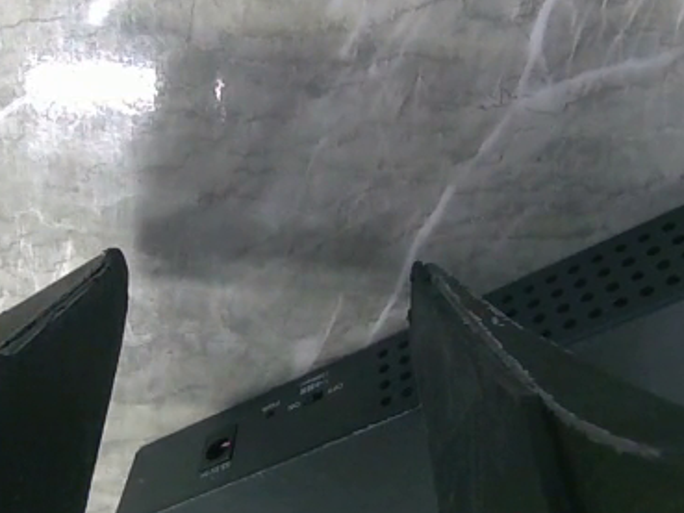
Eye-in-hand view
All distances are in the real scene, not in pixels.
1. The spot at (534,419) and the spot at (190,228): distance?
It's about 3.8 inches.
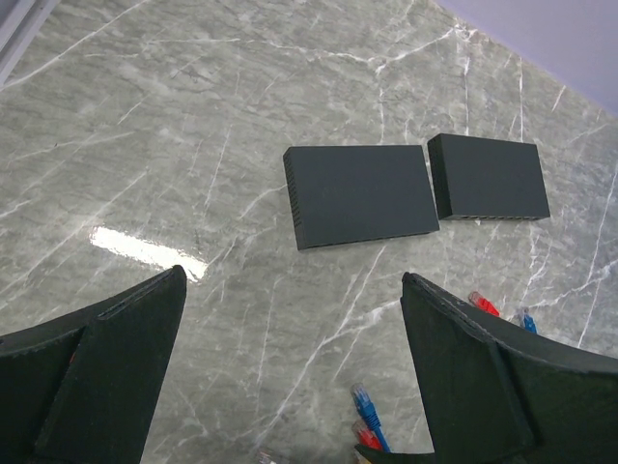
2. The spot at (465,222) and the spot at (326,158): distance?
It's about 7.9 inches.
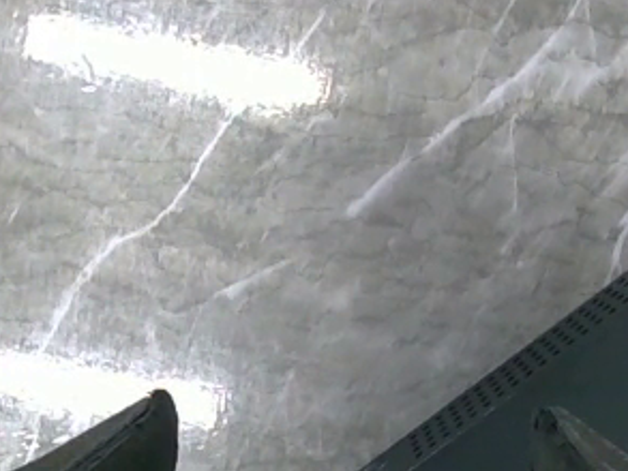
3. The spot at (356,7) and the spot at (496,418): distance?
It's about 4.9 inches.
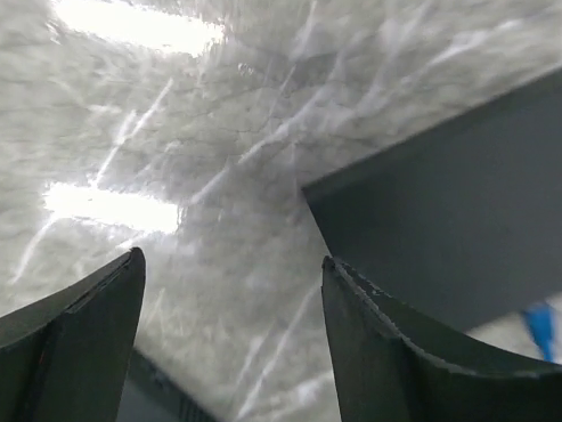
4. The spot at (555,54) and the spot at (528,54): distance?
It's about 0.5 inches.
